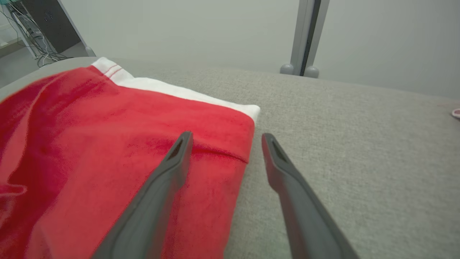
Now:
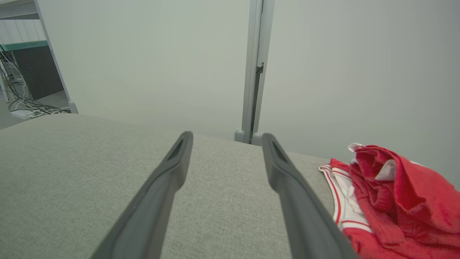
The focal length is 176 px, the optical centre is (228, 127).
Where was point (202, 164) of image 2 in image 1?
[260, 111]
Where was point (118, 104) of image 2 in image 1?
[135, 44]
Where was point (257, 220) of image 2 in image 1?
[389, 212]
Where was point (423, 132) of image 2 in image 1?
out of view
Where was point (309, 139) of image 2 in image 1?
[387, 72]
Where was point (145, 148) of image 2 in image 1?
hidden
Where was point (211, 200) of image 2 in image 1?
hidden
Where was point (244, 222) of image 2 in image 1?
[367, 216]
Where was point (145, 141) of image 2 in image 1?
[170, 81]
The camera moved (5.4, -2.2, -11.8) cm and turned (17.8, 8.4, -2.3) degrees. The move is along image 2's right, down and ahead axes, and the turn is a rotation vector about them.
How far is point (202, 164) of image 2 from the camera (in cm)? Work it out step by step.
Match in image 1: (260, 111)
Lens distortion: small
With the camera's turn undone = (260, 111) rotated by (-17.8, -8.4, 2.3) degrees = (234, 167)
Shift in x = 234 - 202 = 32 px
Pixels from centre = 234 - 228 = 6 px
Depth = (focal length * move right - pixels from centre * move ahead) / shift = (176 * 5.4 - 6 * (-11.8)) / 32 = (950.4 - (-70.8)) / 32 = 1021.2 / 32 = 31.9 cm
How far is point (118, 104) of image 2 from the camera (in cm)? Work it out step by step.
Match in image 1: (135, 44)
Lens distortion: small
With the camera's turn undone = (135, 44) rotated by (-17.8, -8.4, 2.3) degrees = (113, 96)
Shift in y = 96 - 104 = -8 px, too small to triangulate
Depth ≈ 86.1 cm
